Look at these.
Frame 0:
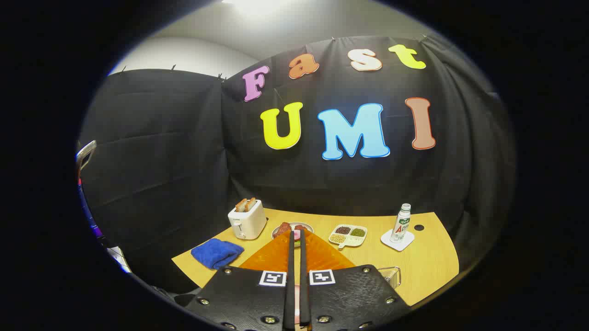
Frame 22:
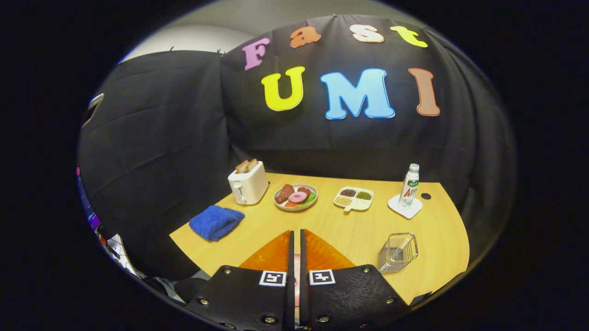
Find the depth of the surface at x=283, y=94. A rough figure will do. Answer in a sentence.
Seen from the camera, the surface at x=283, y=94 lies at a depth of 0.79 m.

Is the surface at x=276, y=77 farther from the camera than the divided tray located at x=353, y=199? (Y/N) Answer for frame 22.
Y

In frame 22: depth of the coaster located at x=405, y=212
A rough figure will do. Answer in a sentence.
Seen from the camera, the coaster located at x=405, y=212 lies at a depth of 0.43 m.

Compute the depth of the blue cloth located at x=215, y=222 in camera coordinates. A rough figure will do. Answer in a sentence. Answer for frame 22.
The scene depth at the blue cloth located at x=215, y=222 is 0.45 m.

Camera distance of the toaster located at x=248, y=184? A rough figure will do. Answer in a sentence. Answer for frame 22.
Judging by eye, the toaster located at x=248, y=184 is 0.60 m from the camera.

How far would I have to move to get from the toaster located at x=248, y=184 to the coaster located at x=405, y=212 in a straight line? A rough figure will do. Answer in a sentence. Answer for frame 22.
The estimated distance from the coaster located at x=405, y=212 to the toaster located at x=248, y=184 is 0.63 m.

